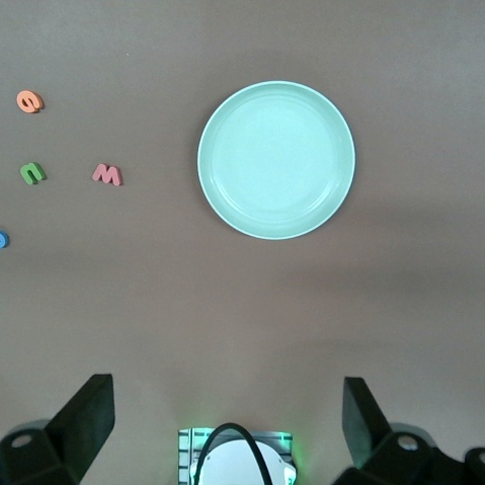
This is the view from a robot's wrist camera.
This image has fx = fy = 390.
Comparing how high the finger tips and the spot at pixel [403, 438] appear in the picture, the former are higher.
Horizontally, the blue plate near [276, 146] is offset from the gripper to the right.
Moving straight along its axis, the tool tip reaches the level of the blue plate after 35.8 centimeters.
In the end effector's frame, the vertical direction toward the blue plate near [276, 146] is up.
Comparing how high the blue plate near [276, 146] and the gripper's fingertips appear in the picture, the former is higher.
